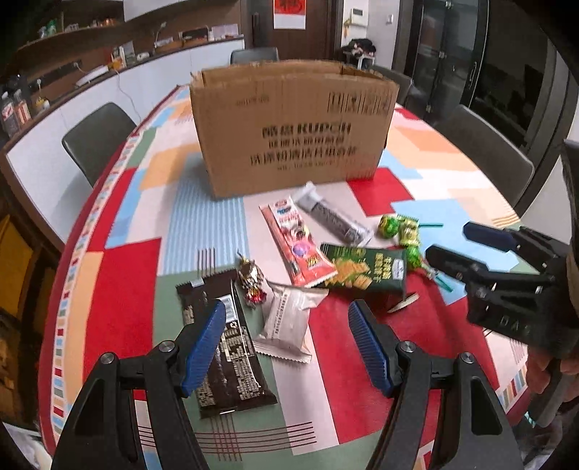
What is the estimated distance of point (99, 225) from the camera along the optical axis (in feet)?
0.84

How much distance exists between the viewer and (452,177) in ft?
1.10

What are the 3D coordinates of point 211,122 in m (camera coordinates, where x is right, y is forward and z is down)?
(-0.075, 0.186, -0.122)

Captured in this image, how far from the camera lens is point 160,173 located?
326 millimetres

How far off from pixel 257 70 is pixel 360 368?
393 millimetres

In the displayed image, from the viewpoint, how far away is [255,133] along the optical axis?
0.21 metres

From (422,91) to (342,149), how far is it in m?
1.86

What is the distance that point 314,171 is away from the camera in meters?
0.27

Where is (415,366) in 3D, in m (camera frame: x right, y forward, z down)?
(0.045, 0.060, 0.043)

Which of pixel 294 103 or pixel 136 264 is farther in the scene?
pixel 136 264

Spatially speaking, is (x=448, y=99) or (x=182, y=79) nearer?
(x=448, y=99)

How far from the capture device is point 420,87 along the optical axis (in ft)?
4.09

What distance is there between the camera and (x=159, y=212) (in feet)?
0.89

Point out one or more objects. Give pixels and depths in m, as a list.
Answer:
- white packet [289, 321]: 0.159 m
- patterned desk [119, 288]: 0.199 m
- cardboard box [292, 130]: 0.217 m
- long red packet [296, 245]: 0.219 m
- gold-wrapped candy [250, 280]: 0.194 m
- dark brown wrapper [225, 347]: 0.159 m

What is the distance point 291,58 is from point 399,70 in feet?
3.79

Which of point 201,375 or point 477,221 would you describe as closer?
point 201,375

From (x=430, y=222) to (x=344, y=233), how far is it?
141mm

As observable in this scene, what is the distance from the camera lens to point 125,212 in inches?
10.70
